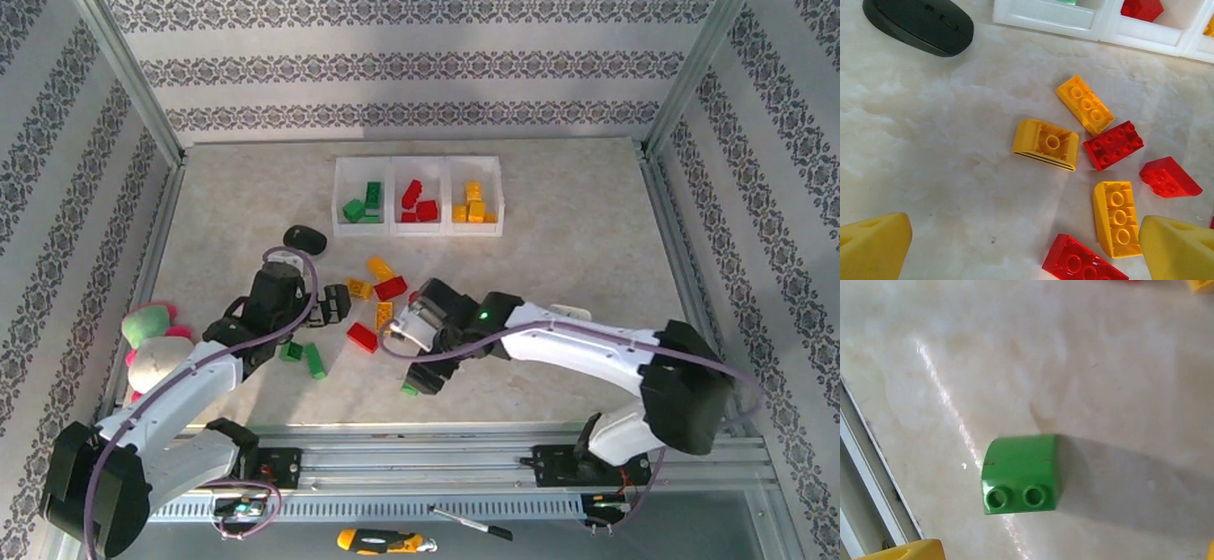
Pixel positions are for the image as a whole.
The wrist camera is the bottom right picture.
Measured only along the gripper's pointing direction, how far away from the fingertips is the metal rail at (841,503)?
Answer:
7.3 centimetres
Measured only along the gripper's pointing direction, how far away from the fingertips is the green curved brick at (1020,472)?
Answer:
4.8 centimetres
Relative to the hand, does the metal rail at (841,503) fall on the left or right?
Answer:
left
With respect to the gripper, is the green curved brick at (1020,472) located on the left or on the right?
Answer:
left
